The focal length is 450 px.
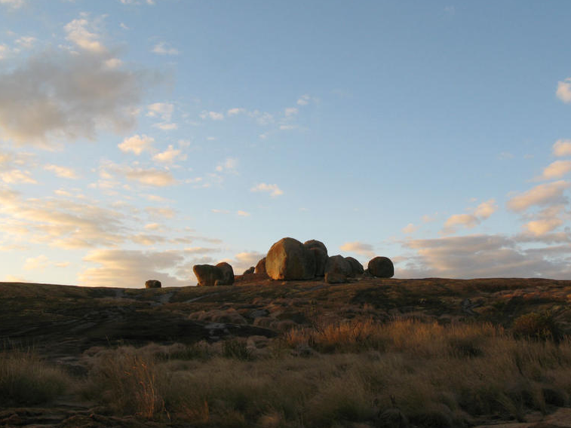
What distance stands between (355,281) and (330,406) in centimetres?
4014

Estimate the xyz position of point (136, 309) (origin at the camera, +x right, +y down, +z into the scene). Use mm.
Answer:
(-9938, 6449, 30702)

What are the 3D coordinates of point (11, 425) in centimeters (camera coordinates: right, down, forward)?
(-297, 231, 501)

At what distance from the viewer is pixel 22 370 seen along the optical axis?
699 cm

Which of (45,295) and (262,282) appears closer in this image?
(45,295)

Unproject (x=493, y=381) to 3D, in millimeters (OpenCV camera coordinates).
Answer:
(3302, 2670, 6973)

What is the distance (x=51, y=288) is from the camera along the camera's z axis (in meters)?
42.5

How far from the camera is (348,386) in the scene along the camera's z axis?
21.7 feet

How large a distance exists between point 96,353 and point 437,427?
11.0 m

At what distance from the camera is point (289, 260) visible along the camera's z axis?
47547mm

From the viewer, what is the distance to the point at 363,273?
52051mm

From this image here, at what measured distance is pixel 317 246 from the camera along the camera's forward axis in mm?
51978

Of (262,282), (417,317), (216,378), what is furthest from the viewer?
(262,282)

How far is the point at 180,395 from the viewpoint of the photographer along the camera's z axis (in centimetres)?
661

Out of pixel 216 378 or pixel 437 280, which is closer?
pixel 216 378

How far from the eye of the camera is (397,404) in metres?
6.22

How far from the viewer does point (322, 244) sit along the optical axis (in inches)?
2081

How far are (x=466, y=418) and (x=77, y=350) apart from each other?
42.6ft

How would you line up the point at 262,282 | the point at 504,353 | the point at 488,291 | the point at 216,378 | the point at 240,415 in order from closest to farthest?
the point at 240,415, the point at 216,378, the point at 504,353, the point at 488,291, the point at 262,282

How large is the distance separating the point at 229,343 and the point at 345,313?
50.5ft

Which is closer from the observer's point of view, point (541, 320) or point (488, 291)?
point (541, 320)

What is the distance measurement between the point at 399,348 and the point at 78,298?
33.7 metres

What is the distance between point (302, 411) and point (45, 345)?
1295 cm
